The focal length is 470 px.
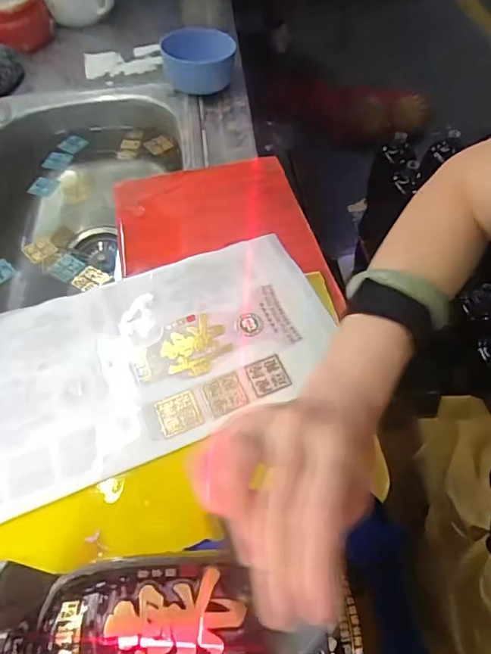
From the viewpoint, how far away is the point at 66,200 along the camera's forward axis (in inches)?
27.24

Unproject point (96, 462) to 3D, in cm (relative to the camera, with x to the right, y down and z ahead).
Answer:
(-12.3, 11.3, 39.2)

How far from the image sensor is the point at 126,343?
1.480 ft

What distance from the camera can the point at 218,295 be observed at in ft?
1.579

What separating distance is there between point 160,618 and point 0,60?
0.828 m

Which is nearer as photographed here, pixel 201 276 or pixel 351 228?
pixel 201 276

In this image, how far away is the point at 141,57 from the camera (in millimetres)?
801

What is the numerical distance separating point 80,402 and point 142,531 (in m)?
0.127

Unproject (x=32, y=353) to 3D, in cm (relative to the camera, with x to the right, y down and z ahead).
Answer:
(-20.3, 2.6, 45.3)

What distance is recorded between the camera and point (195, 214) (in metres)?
0.566

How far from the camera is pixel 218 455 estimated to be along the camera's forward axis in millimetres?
235

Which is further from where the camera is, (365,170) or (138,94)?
(365,170)

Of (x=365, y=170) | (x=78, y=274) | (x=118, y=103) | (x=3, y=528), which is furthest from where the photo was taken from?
(x=365, y=170)

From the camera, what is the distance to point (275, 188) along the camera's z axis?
591mm

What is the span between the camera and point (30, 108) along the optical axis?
729 mm

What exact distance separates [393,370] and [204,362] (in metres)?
0.184

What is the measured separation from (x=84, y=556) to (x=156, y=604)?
155 millimetres

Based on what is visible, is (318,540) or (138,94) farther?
(138,94)

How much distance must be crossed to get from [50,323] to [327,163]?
48.54 inches

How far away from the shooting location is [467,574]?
367mm

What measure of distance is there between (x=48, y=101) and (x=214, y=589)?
75.4 cm

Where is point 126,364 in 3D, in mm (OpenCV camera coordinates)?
(-110, 35, 440)

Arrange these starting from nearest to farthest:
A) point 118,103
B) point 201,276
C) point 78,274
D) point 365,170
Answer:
point 201,276 → point 78,274 → point 118,103 → point 365,170
